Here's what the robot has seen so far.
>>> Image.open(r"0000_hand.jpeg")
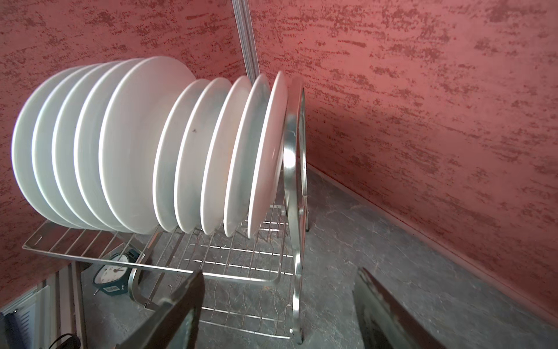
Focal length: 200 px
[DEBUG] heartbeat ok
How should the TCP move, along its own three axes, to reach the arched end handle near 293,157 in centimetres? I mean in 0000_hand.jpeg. Right: 1.7 cm, up: 1.8 cm and forward: 9.8 cm.
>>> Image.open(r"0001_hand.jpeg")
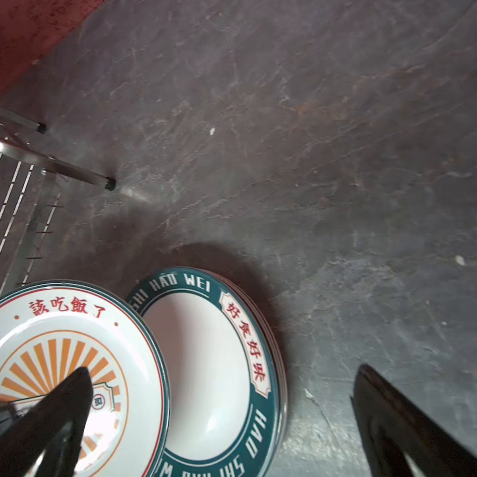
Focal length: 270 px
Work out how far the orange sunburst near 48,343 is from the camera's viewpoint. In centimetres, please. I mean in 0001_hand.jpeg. 22.6 cm.
